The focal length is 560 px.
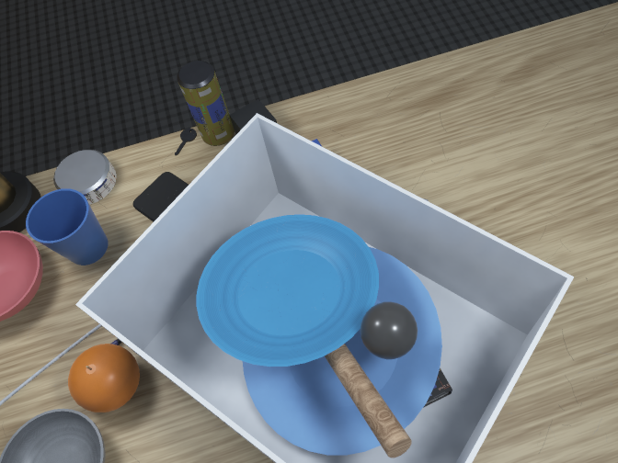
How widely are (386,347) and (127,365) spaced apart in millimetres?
320

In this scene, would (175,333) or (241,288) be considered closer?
(241,288)

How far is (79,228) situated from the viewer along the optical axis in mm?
724

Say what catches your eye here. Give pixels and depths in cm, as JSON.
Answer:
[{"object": "can", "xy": [86, 175], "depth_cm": 83.8}, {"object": "key", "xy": [186, 138], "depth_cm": 89.5}, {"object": "ball", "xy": [388, 330], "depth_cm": 52.8}, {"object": "plate", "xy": [287, 290], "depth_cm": 63.0}]

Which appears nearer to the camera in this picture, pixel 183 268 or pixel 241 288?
pixel 241 288

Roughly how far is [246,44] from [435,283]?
1475mm

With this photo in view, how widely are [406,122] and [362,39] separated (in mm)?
1152

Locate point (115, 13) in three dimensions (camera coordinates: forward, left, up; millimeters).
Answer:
(2112, 725, 819)

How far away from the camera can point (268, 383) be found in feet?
2.215

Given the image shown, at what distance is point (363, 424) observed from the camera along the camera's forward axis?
62.0 centimetres

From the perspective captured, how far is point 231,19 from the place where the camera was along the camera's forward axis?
2028 mm

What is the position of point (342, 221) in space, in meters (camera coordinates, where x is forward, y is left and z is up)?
(0.762, -0.046, 0.013)

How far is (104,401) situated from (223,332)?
0.579 feet

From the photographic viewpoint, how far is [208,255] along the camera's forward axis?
2.444 ft

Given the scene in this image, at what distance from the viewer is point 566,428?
62.7 cm

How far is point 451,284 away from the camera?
2.309 feet

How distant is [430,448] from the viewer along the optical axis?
0.630 meters
